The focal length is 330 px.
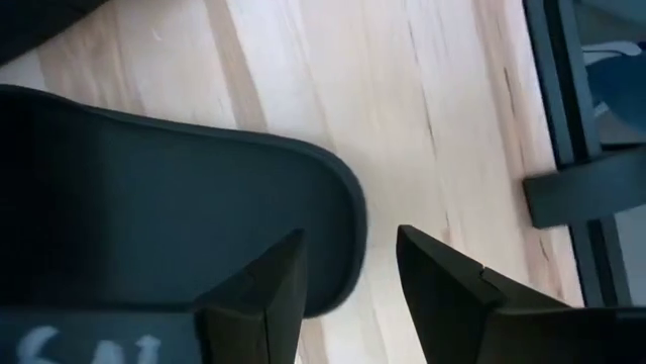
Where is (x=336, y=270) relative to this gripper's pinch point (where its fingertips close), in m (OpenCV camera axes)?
(-0.004, 0.025, 0.058)

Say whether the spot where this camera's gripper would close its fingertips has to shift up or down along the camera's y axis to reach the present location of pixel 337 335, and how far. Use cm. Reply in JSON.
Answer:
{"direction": "down", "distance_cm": 6.1}

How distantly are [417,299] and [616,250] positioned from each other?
0.469ft

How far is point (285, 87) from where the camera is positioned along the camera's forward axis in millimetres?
165

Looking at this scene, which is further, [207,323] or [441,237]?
[441,237]

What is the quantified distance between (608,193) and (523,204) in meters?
0.038

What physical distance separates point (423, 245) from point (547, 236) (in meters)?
0.116

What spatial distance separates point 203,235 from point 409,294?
0.116m

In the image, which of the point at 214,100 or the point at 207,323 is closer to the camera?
the point at 207,323

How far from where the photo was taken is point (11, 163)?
0.153 meters

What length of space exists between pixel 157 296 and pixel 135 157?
2.92 inches

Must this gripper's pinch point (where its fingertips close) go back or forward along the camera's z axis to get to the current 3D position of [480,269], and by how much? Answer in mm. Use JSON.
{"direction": "back", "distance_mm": 36}

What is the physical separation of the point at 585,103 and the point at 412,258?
140 mm

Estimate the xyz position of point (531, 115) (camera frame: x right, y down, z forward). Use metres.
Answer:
(0.102, -0.034, 0.161)

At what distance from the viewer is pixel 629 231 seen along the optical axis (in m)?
0.162

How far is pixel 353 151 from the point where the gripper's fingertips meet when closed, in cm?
6.7

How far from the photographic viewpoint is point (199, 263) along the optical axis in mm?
170

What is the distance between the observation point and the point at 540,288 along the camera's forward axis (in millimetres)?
168

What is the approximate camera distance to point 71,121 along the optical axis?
0.532 ft

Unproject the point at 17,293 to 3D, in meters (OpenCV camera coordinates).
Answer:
(-0.144, 0.051, 0.151)

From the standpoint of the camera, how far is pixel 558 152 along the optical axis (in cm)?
16.0

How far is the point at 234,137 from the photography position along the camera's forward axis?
0.159 m

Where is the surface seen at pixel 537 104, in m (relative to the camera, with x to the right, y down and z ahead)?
(0.105, -0.040, 0.161)

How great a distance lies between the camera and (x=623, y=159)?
0.510ft

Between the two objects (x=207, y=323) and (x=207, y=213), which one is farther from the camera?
(x=207, y=213)
